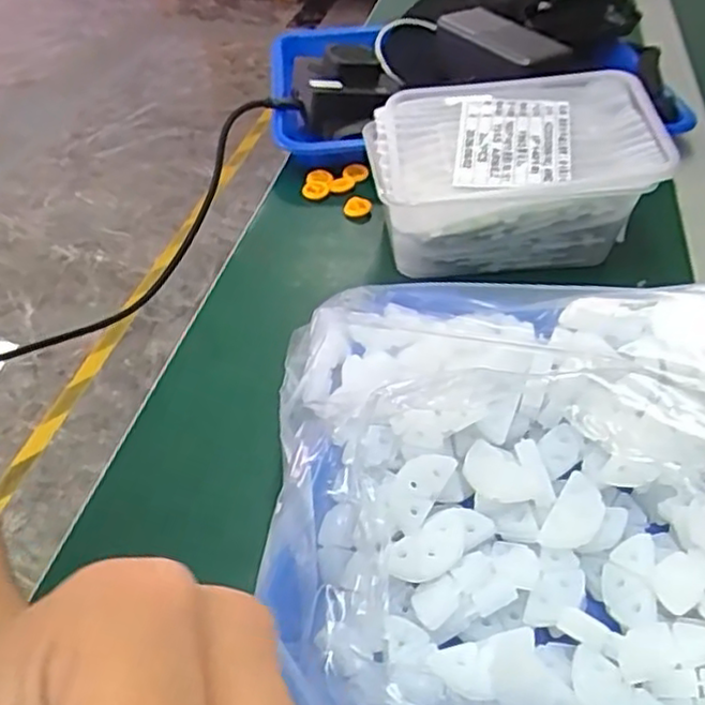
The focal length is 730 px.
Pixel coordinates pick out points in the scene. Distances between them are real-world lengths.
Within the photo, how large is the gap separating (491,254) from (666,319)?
5.64 inches

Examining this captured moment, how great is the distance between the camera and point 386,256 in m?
0.494

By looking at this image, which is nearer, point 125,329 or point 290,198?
point 290,198

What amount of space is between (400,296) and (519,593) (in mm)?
178

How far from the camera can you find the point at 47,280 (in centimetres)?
153.7

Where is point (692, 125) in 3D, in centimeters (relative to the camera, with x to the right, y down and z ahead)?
(25.9, -17.3, 55.8)

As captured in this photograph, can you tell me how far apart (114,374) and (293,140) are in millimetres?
912

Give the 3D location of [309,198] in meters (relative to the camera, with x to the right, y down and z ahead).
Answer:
(-0.032, -0.115, 0.545)

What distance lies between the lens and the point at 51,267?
1.583 metres

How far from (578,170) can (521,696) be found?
0.999 feet

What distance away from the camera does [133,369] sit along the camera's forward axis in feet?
4.454

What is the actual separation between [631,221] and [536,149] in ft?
0.240

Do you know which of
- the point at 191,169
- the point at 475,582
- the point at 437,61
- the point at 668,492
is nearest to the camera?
the point at 475,582

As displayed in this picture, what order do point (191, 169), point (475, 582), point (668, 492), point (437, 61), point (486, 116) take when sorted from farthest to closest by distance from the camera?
point (191, 169)
point (437, 61)
point (486, 116)
point (668, 492)
point (475, 582)

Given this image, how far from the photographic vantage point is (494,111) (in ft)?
1.586

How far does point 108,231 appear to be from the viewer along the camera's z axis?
5.509ft

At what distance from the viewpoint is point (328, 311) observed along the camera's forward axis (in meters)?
0.390

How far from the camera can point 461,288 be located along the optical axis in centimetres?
38.9

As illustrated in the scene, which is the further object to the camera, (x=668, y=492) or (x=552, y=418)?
(x=552, y=418)

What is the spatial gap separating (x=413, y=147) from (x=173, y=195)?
139.5cm

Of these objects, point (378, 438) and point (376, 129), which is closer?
point (378, 438)

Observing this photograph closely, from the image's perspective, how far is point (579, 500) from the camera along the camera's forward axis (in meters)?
0.305

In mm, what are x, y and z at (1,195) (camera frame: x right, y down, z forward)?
(-877, -392, 1829)
